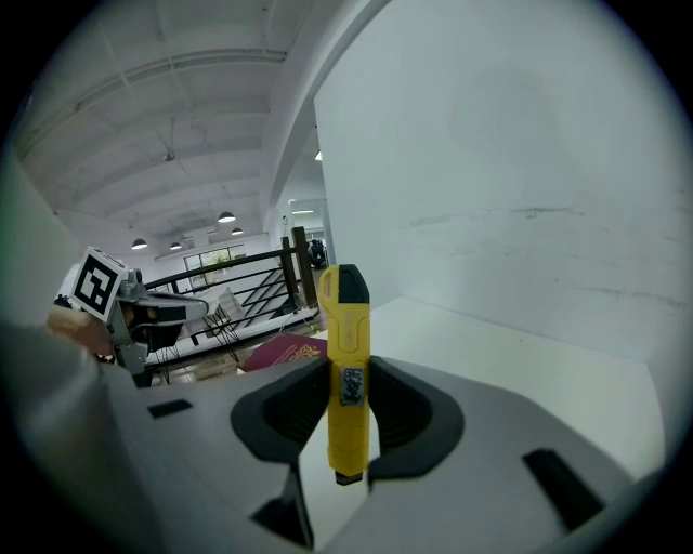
The spot at pixel (261, 231) to the yellow utility knife near (347, 367), how far? A rough figure will do.

618 centimetres

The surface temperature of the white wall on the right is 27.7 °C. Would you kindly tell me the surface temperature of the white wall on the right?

The surface temperature of the white wall on the right is 27.7 °C.

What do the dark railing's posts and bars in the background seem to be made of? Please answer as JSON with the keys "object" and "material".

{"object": "railing", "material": "metal"}

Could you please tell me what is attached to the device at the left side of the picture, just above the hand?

It is a square black-and-white printed marker.

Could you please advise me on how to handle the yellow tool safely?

Keep the blade retracted.

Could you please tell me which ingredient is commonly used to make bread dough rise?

Yeast.

